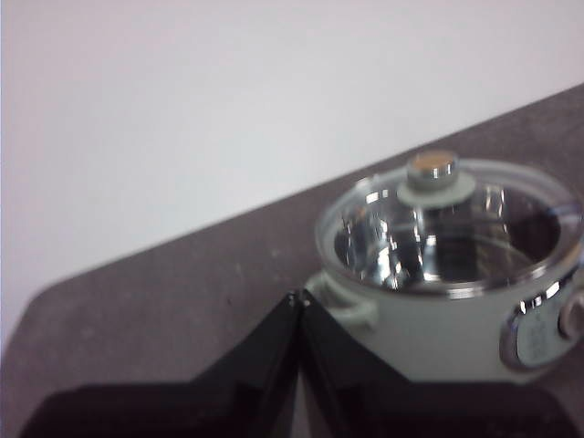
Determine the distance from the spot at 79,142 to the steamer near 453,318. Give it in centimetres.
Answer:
69.1 cm
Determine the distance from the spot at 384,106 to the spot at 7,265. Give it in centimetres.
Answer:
79.8 cm
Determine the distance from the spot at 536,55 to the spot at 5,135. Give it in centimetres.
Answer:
108.7 cm
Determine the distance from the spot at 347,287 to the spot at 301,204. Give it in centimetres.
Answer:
45.9 cm
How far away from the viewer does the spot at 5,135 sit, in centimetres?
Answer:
69.8 cm
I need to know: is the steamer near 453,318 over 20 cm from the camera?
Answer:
yes
